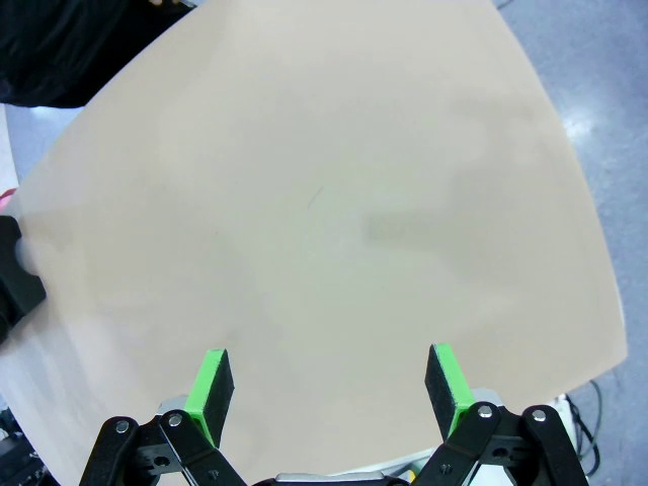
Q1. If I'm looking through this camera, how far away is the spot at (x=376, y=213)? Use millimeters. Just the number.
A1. 354

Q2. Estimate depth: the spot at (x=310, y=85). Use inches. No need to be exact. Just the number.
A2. 14

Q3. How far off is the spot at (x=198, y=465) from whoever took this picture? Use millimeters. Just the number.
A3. 75

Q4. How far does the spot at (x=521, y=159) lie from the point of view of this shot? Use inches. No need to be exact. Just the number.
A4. 12

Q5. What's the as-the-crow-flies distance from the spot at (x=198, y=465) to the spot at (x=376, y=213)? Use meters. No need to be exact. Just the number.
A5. 0.30

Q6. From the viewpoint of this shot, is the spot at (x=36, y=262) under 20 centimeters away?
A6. No

